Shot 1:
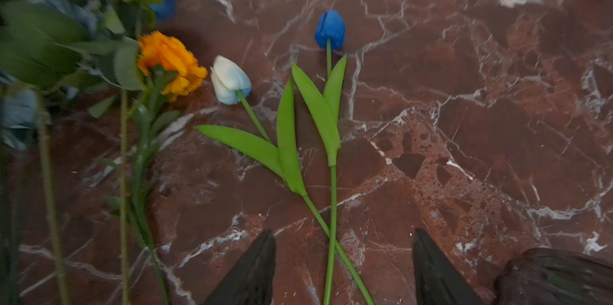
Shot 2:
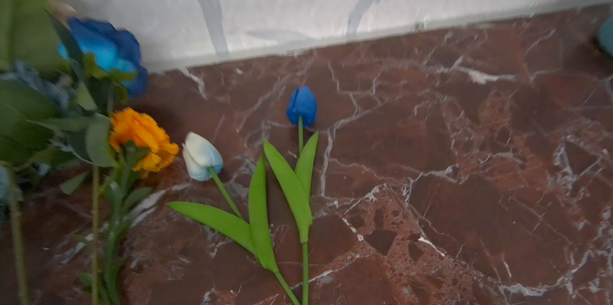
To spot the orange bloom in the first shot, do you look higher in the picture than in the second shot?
yes

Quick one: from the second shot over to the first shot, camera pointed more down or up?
down

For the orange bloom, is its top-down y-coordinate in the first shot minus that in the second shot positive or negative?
negative

